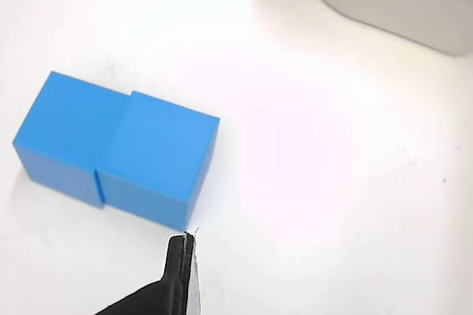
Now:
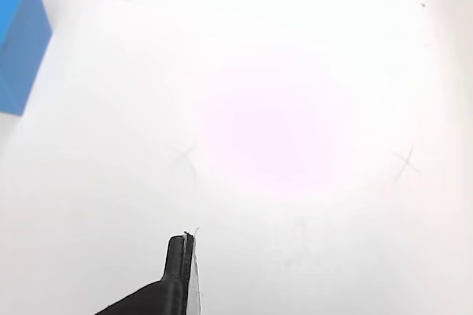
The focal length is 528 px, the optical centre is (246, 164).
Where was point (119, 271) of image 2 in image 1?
out of view
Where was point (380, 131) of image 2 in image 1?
[373, 284]
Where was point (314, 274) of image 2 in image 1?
out of view
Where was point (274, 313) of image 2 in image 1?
out of view
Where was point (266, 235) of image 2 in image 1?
out of view
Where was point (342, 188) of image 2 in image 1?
out of view
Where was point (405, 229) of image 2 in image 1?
out of view
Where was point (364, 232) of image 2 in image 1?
out of view
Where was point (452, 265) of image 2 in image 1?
out of view
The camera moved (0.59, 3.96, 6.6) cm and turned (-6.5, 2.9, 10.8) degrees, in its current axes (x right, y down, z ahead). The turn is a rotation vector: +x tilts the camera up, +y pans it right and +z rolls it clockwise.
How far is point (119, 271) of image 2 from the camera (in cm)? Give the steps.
Match in image 1: out of view, so can't triangulate
Depth by eye: about 20.5 cm
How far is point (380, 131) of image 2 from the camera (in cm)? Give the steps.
Match in image 1: (373, 284)
Lens distortion: too large to triangulate
Depth by eye: about 24.0 cm
